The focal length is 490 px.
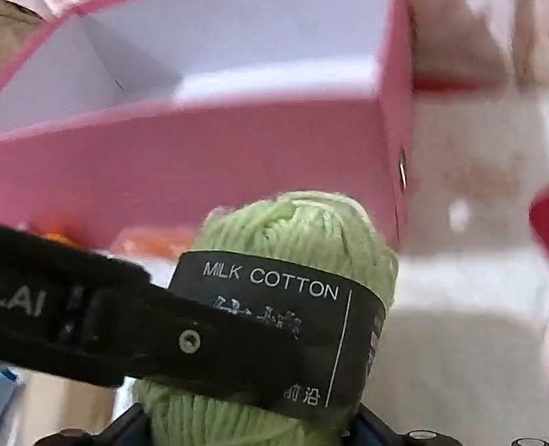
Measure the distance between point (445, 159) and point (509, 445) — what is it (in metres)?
0.183

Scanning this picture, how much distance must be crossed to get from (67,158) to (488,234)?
233 mm

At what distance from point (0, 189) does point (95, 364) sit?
10.49 inches

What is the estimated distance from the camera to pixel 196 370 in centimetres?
9.7

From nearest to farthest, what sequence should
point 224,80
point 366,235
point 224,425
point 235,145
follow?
point 224,425 < point 366,235 < point 235,145 < point 224,80

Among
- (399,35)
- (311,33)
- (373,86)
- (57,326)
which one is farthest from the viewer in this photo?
(311,33)

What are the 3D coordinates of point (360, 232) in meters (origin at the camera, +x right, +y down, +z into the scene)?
(0.025, 0.003, 0.145)

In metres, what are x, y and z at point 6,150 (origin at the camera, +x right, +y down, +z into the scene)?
(-0.154, -0.047, 0.257)

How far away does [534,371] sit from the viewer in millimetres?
196

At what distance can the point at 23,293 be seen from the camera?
6.9 cm

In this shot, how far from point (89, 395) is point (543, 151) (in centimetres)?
30.9

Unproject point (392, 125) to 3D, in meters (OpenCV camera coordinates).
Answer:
(0.051, -0.044, 0.211)

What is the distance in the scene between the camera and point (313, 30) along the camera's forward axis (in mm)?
380

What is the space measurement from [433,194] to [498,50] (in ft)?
0.456

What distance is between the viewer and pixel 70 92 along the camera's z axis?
40.6cm

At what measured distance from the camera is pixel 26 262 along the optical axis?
0.069 m

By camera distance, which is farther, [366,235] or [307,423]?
[366,235]

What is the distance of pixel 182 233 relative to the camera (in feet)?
0.911

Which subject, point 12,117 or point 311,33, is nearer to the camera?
point 12,117

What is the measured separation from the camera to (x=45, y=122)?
37.7 cm

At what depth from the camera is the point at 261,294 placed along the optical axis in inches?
4.99

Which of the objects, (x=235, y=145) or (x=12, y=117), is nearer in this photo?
(x=235, y=145)

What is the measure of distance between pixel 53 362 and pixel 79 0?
46.5 centimetres
